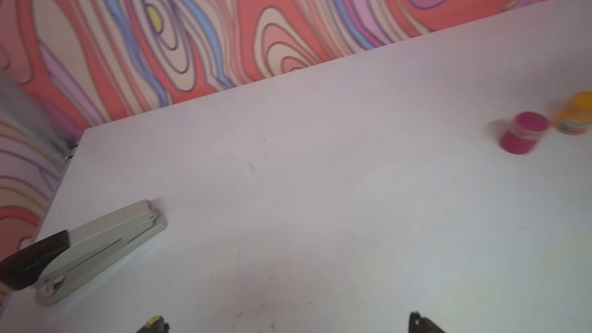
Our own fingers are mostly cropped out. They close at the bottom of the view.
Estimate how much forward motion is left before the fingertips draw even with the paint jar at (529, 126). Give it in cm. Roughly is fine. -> 21 cm
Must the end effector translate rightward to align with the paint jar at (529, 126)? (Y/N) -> Y
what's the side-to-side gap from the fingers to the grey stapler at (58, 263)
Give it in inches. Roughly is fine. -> Left: 10 in
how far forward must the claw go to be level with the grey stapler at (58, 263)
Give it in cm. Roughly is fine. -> 14 cm
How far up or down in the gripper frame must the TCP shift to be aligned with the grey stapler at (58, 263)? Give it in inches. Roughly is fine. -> Down: 4 in
